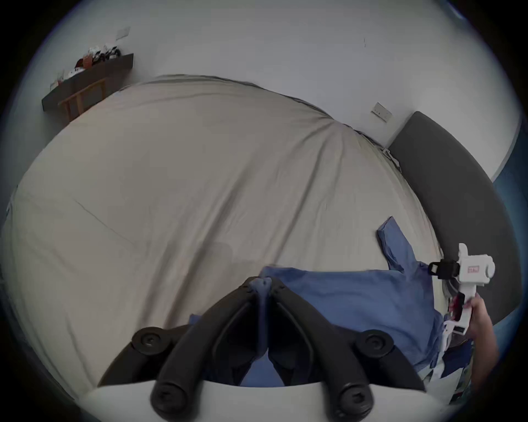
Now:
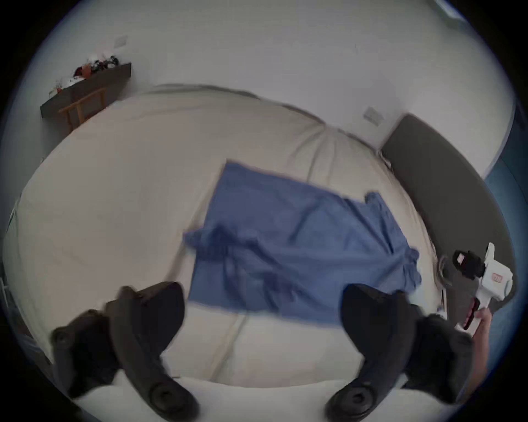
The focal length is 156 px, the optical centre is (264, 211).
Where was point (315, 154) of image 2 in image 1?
[321, 147]
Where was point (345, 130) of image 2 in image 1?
[352, 126]
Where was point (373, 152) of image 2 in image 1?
[381, 150]
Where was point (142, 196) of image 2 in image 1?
[127, 187]
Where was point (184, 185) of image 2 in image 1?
[173, 175]
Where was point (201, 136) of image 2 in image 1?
[198, 124]
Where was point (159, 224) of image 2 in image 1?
[142, 219]
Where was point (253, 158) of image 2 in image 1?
[254, 148]
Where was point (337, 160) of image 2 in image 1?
[344, 155]
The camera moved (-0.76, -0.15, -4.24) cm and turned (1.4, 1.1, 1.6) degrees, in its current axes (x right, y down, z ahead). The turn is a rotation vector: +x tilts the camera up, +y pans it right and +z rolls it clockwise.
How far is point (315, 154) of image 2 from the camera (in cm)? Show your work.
Same point in image 1: (321, 147)
Lens distortion: too large to triangulate
Depth: about 55.3 cm
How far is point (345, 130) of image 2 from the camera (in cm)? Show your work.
Same point in image 1: (352, 126)
Lens distortion: too large to triangulate
Depth: about 105.0 cm
